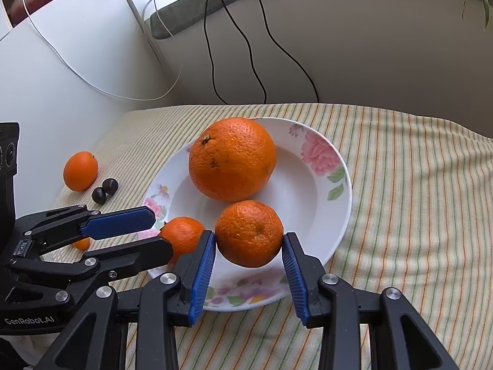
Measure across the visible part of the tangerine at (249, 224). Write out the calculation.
Actual span ≈ 3.8 cm
Edge pixels: (240, 266), (256, 200)
Span in pixels = sqrt((256 - 240)^2 + (266 - 200)^2) = 68 px
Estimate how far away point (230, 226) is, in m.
0.114
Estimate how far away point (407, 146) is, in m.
0.173
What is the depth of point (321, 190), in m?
0.156
